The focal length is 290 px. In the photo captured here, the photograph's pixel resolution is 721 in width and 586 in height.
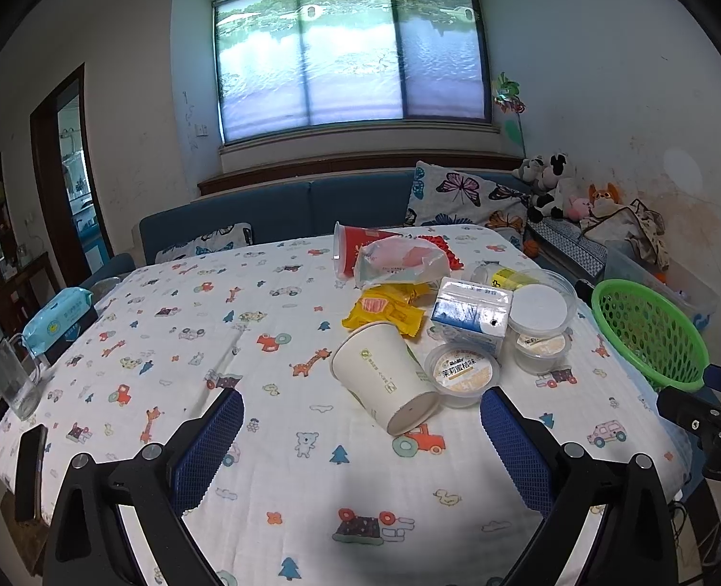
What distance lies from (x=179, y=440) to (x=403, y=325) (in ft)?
0.921

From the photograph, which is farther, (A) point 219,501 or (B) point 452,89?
(B) point 452,89

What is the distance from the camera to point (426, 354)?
12.40 inches

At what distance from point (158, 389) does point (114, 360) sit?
0.481 ft

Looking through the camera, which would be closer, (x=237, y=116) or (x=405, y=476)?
(x=405, y=476)

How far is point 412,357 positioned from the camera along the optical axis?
241mm

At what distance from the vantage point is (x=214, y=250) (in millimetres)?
1265

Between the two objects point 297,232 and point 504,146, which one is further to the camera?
point 504,146

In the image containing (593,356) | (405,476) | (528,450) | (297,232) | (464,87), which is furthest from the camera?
(464,87)

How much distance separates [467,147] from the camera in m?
1.881

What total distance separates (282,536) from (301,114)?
7.447ft

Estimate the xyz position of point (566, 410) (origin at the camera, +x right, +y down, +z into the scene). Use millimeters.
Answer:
(202, 112, 218)

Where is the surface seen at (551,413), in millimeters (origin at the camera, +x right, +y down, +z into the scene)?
(183, 113, 220)

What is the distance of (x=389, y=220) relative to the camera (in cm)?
137.8

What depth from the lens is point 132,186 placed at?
134.9 cm

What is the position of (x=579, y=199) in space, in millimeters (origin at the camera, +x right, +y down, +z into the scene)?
(1003, -443, 1024)

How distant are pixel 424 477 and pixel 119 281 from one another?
872mm

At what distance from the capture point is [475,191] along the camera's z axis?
4.041ft

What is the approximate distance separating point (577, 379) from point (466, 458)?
0.544 ft

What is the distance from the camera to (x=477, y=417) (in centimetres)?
23.5

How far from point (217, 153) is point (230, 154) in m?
0.104

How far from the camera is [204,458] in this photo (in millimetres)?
72

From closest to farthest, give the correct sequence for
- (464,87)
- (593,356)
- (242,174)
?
1. (593,356)
2. (242,174)
3. (464,87)
